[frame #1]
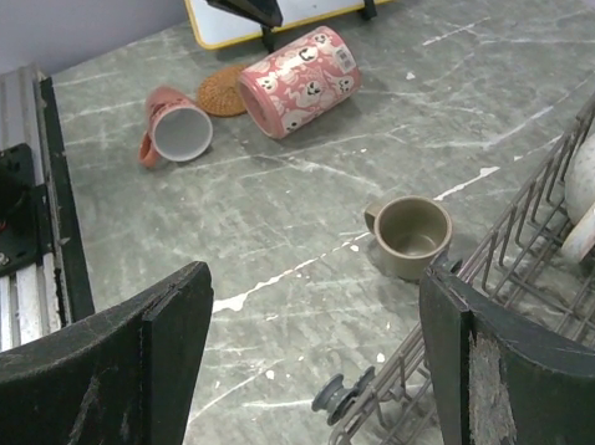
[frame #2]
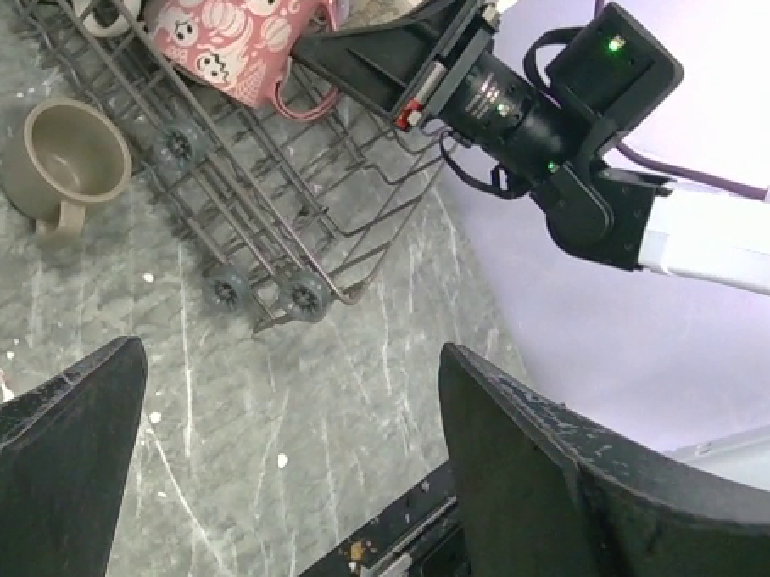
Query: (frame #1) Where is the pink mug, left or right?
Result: left
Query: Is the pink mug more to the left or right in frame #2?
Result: left
